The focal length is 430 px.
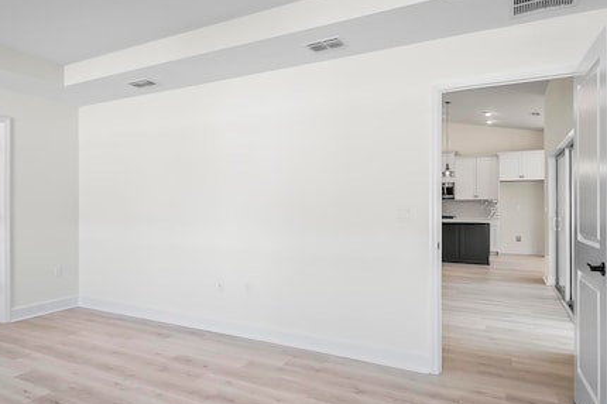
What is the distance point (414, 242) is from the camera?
3.56 metres

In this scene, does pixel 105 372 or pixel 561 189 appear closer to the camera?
pixel 105 372

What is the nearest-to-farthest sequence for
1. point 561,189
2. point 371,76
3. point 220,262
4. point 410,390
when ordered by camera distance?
point 410,390
point 371,76
point 220,262
point 561,189

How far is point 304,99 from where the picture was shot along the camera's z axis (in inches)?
157

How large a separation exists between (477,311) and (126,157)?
4.65 m

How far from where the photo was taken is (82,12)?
3.21 m

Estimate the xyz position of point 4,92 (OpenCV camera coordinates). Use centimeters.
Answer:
(-330, -121, 438)

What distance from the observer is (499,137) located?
37.7ft

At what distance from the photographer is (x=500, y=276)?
8.17 m

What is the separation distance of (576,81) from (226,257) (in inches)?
124

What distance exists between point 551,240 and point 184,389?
6407mm

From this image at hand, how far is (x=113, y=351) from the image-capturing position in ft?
12.0

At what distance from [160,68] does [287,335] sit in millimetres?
2766

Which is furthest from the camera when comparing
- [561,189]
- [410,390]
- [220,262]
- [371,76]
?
[561,189]

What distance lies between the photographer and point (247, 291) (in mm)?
4221

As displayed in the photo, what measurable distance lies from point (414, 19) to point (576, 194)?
1.60 m

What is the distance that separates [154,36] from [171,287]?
2.61m

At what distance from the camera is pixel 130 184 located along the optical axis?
4.92m

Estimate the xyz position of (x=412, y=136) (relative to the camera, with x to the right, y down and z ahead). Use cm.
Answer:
(85, -52, 357)

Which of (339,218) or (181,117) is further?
(181,117)

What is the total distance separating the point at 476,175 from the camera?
37.0ft

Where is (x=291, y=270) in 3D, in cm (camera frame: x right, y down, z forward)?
(-13, 64, 402)

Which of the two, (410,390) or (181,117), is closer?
(410,390)
